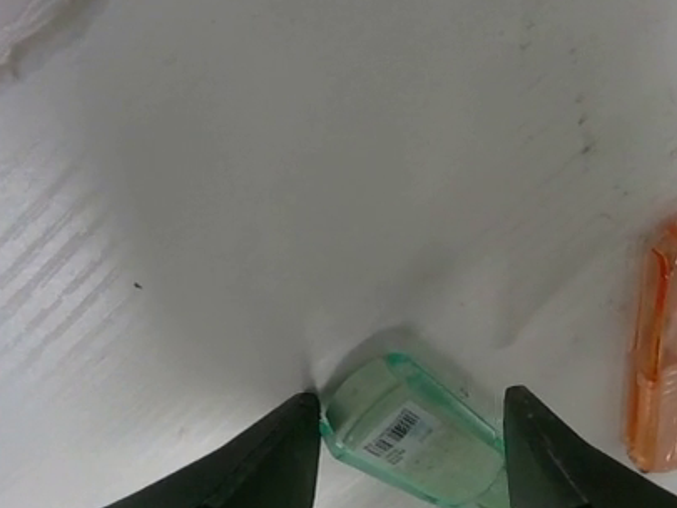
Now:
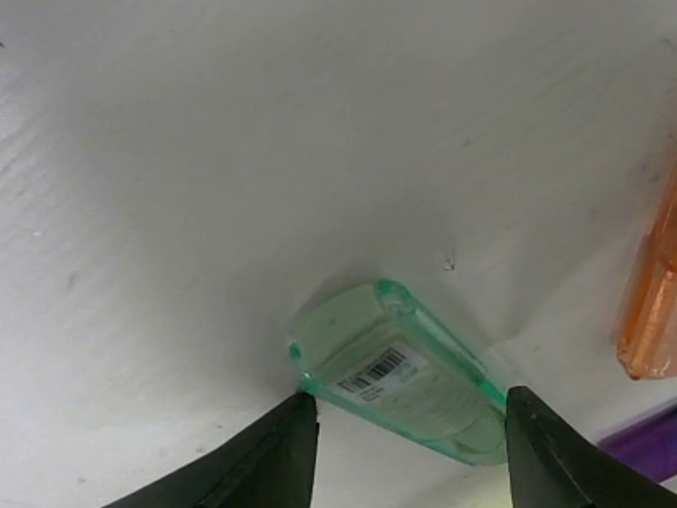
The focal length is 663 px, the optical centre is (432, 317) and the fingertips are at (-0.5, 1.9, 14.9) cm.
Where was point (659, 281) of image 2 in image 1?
[644, 389]
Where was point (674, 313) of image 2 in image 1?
[662, 414]
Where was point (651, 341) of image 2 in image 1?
[649, 439]
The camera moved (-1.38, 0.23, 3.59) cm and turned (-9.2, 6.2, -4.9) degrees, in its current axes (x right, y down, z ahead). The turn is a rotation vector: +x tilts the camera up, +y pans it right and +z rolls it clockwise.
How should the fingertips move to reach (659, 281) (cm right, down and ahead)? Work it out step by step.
In image 1: (644, 389)
Lens distortion: small
With the camera's turn undone = (644, 389) rotated by (9.2, -6.2, 4.9) degrees = (564, 296)
Shift in x = 564 − 659 = -95 px
Pixels from centre = 564 − 432 = 132 px
Depth = (focal length × move right − pixels from centre × move ahead) ÷ shift = (663 × (-1.38) − 132 × 3.59) ÷ (-95) = (-914.94 − 473.88) ÷ (-95) = -1388.82 ÷ (-95) = 14.6 cm
Right of the camera = (x − centre x) × depth ÷ focal length = (659 − 432) × 14.6 ÷ 663 = 5.0 cm
Down from the camera = (y − centre y) × depth ÷ focal length = (281 − 317) × 14.6 ÷ 663 = -0.8 cm
From the fingertips = (right, down, depth) − fingertips = (5.0, -0.8, 14.6) − (-0.5, 1.9, 14.9) = (5.5, -2.7, -0.3) cm
Is that point where the fingertips would close? no
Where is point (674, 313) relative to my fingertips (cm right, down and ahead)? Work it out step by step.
In image 1: (662, 414)
Lens distortion: small
With the camera's turn undone = (662, 414) rotated by (9.2, -6.2, 4.9) degrees = (578, 321)
Shift in x = 578 − 674 = -96 px
Pixels from centre = 578 − 432 = 146 px
Depth = (focal length × move right − pixels from centre × move ahead) ÷ shift = (663 × (-1.38) − 146 × 3.59) ÷ (-96) = (-914.94 − 524.14) ÷ (-96) = -1439.08 ÷ (-96) = 15.0 cm
Right of the camera = (x − centre x) × depth ÷ focal length = (674 − 432) × 15.0 ÷ 663 = 5.5 cm
Down from the camera = (y − centre y) × depth ÷ focal length = (313 − 317) × 15.0 ÷ 663 = -0.1 cm
From the fingertips = (right, down, depth) − fingertips = (5.5, -0.1, 15.0) − (-0.5, 1.9, 14.9) = (6.0, -2.0, 0.1) cm
Is that point where the fingertips would close? no
